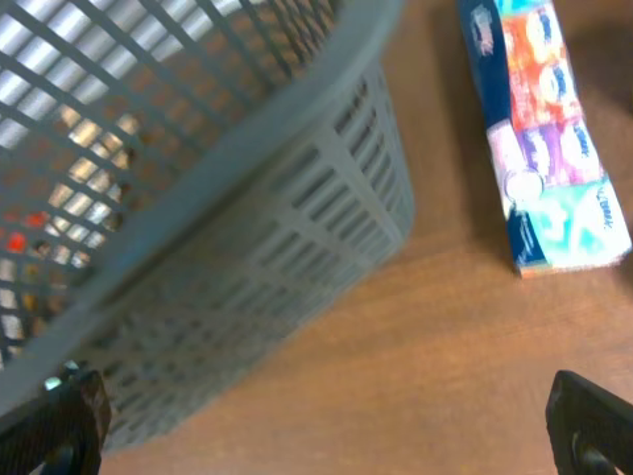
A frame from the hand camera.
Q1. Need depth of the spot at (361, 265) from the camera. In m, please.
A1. 0.334 m.

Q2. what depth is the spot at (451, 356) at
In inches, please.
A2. 14.0 in.

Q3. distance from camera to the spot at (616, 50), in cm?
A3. 36.5 cm.

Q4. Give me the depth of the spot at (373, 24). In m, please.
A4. 0.131 m.

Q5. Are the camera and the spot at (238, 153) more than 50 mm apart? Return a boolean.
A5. True

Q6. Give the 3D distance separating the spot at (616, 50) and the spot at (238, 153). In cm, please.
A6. 39.4 cm.

